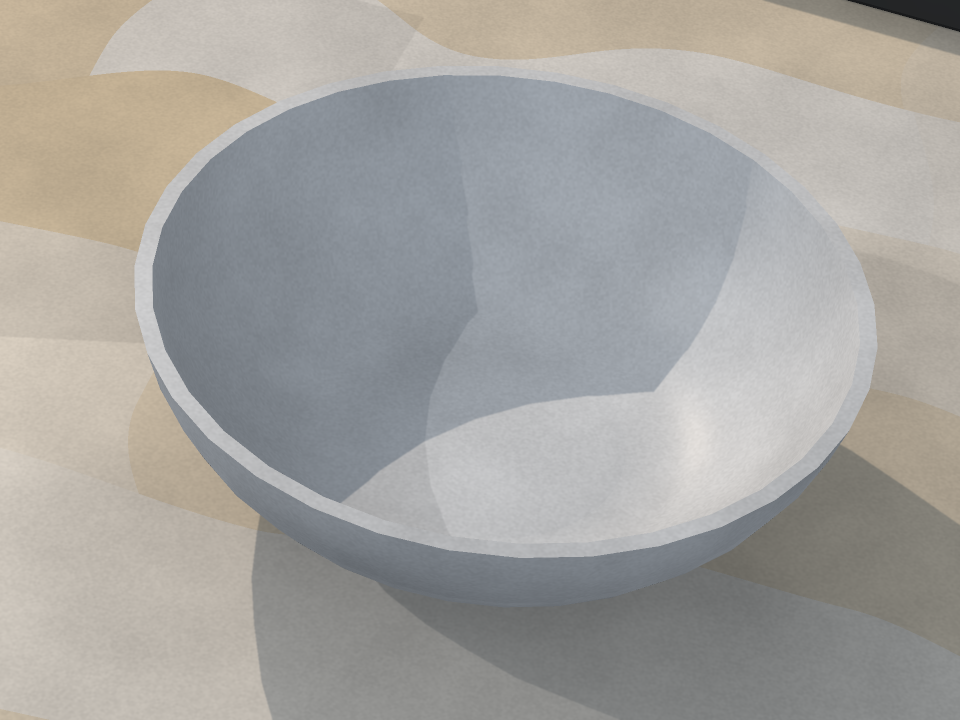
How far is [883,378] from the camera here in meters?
0.485

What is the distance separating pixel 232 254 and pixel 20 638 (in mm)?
83

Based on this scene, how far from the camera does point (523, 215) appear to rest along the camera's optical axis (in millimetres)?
485

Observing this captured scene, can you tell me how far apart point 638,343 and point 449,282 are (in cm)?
3.8

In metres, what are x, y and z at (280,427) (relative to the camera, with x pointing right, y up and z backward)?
(-0.036, -0.012, -0.451)

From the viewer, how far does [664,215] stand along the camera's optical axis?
479 millimetres

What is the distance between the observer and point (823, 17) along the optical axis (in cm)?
57.4

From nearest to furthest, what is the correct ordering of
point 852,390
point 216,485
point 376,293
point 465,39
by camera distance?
1. point 852,390
2. point 216,485
3. point 376,293
4. point 465,39

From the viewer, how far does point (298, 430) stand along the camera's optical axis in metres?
0.454

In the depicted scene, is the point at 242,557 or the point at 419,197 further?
the point at 419,197

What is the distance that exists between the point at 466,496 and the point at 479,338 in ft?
0.138

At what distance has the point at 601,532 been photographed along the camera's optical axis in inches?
17.41

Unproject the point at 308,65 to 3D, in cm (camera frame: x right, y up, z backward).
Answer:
(-3.7, 6.3, -54.4)

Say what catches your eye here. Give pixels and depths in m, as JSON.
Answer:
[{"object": "bowl", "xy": [503, 331], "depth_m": 0.479}]

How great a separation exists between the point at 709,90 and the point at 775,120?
0.65 inches

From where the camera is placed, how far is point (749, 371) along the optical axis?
1.510ft

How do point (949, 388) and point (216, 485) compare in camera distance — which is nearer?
point (216, 485)

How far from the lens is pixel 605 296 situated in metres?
0.481
